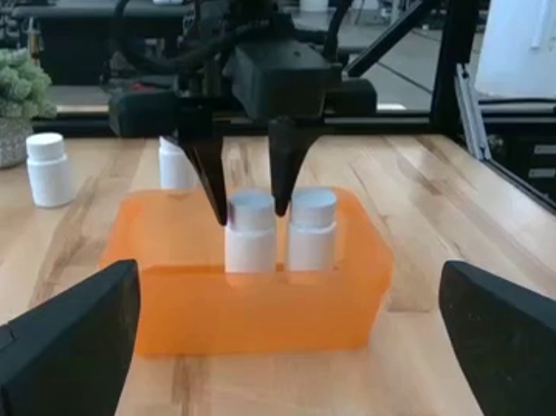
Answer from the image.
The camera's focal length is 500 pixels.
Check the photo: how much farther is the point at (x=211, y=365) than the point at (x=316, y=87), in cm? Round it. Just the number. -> 9
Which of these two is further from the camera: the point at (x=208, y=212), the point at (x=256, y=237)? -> point at (x=208, y=212)
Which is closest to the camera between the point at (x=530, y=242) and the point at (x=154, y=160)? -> point at (x=530, y=242)
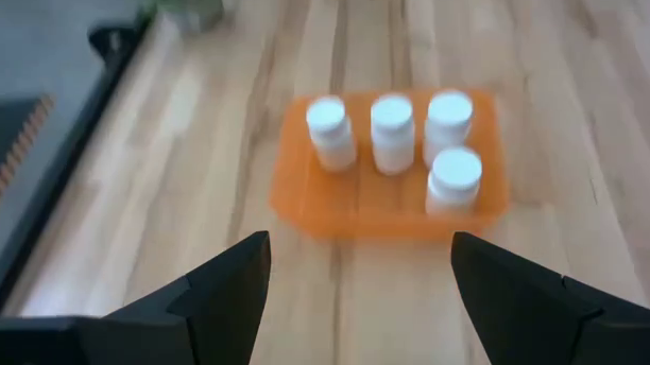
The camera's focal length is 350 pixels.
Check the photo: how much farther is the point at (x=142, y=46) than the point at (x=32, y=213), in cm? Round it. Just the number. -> 16
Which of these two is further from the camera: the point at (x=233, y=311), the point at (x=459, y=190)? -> point at (x=459, y=190)
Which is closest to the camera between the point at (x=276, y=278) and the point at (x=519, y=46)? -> point at (x=276, y=278)
